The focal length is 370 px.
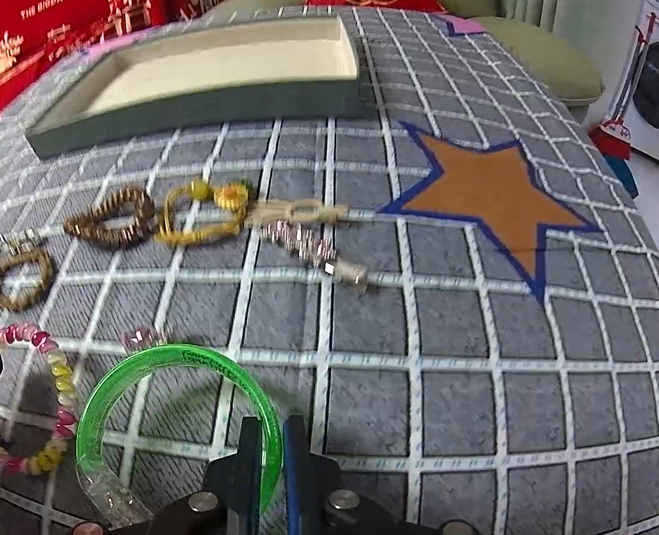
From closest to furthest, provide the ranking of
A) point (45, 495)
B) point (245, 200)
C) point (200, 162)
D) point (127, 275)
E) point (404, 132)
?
point (45, 495) < point (127, 275) < point (245, 200) < point (200, 162) < point (404, 132)

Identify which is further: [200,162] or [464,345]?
[200,162]

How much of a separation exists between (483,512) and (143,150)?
0.305 metres

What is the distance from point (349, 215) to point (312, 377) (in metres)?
0.093

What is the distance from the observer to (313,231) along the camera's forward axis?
194 millimetres

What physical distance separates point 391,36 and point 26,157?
0.444 m

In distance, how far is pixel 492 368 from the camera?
0.151m

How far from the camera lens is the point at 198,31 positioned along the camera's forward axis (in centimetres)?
36.6

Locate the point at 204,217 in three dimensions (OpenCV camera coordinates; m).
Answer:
(-0.070, -0.030, 0.203)

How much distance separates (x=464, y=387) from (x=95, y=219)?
22.6 centimetres

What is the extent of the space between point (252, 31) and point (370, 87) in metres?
0.184

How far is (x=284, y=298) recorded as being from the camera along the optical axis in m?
0.170

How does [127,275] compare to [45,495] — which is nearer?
[45,495]

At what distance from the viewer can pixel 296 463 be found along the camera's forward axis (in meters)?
0.084

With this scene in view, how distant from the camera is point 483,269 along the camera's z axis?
0.602ft

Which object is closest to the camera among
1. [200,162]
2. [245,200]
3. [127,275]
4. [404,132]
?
[127,275]

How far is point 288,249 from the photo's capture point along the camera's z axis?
18.7cm

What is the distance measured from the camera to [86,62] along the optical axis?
1.486 feet

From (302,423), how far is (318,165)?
0.539 feet

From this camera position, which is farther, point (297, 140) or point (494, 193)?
point (297, 140)

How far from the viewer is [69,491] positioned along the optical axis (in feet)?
0.358

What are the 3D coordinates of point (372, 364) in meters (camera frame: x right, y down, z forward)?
(0.018, 0.039, 0.151)

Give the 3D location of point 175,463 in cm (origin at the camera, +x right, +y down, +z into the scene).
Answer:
(-6.0, 7.6, 12.2)
